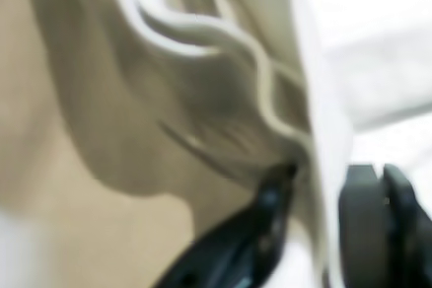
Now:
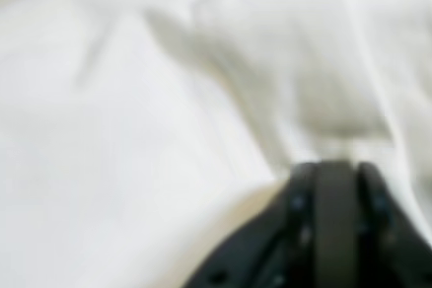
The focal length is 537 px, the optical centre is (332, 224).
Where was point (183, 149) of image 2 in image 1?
[383, 11]
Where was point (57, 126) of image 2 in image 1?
out of view
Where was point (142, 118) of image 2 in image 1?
out of view
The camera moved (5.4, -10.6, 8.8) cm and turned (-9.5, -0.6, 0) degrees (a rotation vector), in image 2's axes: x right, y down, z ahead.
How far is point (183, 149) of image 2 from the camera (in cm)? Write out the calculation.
In image 1: (383, 11)
Lens distortion: small
Corrected for the turn = (383, 11) rotated by (9.5, 0.6, 0) degrees = (393, -101)
Shift in y = -101 - 149 = -250 px
Pixels from centre = -101 - 224 = -325 px
Depth = (focal length * move down - pixels from centre * move ahead) / shift = (537 * (-10.6) - (-325) * 8.8) / (-250) = (-5692.2 - (-2860)) / (-250) = -2832.2 / (-250) = 11.3 cm
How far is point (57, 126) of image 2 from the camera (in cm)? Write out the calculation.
In image 1: out of view, so can't triangulate
Depth ~ 10.7 cm
